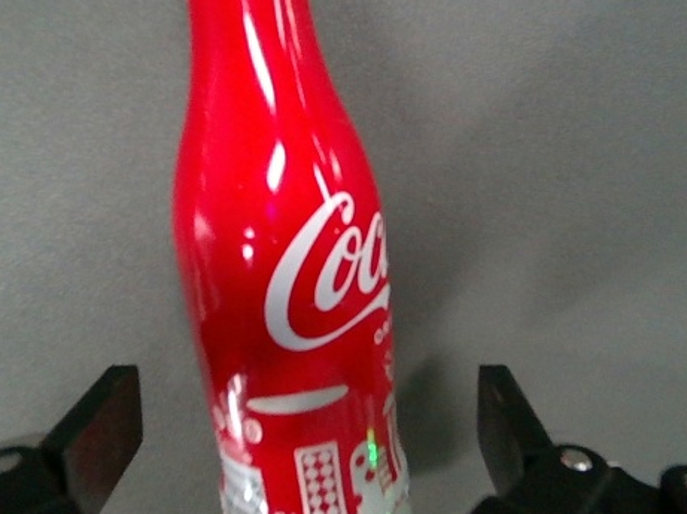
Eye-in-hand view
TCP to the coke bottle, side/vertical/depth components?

0.2 cm to the left / 5.2 cm up / 3.5 cm back

